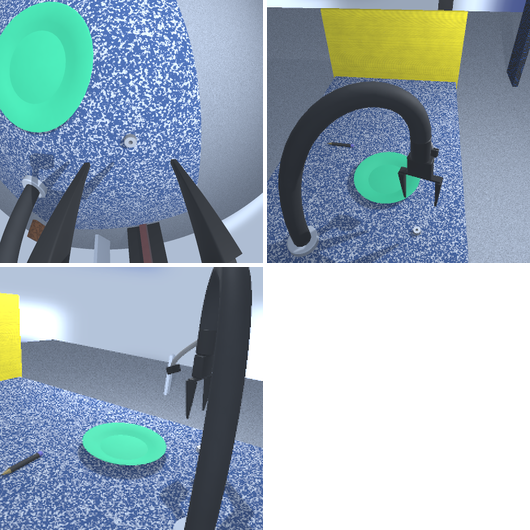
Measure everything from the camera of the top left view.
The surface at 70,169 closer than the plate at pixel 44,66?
no
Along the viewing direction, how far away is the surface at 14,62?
14.7 centimeters
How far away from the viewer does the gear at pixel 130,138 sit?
23.0 centimeters
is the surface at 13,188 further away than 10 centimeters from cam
yes
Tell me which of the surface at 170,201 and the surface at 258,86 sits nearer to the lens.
the surface at 170,201
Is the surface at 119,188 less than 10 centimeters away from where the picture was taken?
no
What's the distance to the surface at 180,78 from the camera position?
19.8 centimeters
